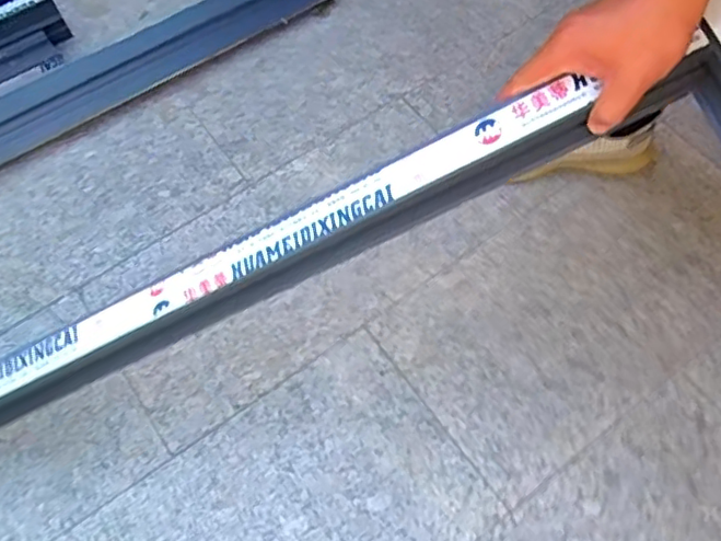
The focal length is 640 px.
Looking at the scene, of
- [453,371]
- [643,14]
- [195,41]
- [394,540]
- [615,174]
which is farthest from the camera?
[195,41]

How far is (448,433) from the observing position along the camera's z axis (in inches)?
31.98

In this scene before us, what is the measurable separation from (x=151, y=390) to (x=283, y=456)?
20.5 cm

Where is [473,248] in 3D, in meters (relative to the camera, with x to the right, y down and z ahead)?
(0.166, -0.033, 0.936)

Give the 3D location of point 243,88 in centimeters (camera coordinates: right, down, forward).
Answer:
(-20.3, -31.6, 109.6)

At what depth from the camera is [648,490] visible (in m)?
0.771

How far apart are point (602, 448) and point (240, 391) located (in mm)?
467

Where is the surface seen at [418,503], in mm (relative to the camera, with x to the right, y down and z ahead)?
(70, 281, 775)

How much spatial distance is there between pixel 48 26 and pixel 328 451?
92.6 cm

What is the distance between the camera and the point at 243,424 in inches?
32.65

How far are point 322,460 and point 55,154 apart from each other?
0.681 meters

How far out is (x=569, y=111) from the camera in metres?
0.545

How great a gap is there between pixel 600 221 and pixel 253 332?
532mm

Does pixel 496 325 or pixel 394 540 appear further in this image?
pixel 496 325

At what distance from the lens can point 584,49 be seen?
0.513 meters

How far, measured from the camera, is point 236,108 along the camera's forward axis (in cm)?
107.9

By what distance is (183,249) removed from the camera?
3.125 ft

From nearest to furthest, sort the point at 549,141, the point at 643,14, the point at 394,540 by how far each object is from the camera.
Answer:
1. the point at 643,14
2. the point at 549,141
3. the point at 394,540

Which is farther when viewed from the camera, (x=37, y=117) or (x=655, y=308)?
(x=37, y=117)

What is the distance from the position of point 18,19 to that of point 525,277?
99.1 centimetres

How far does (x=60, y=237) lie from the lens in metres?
0.987

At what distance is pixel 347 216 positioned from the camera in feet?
1.917
